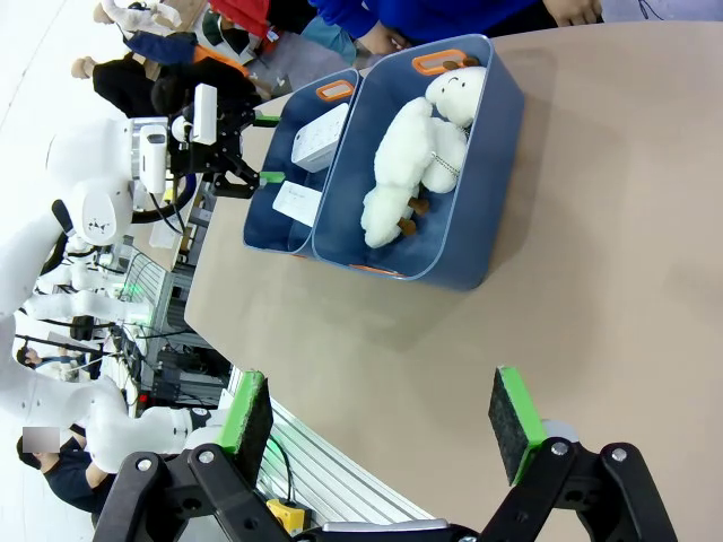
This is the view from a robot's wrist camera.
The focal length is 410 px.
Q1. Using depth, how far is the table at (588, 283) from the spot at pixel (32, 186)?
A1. 4369 mm or so.

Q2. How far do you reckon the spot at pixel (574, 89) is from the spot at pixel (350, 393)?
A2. Somewhere around 460 mm.

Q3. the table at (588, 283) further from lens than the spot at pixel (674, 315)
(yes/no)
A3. yes

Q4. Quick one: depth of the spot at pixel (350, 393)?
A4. I'd estimate 519 mm.

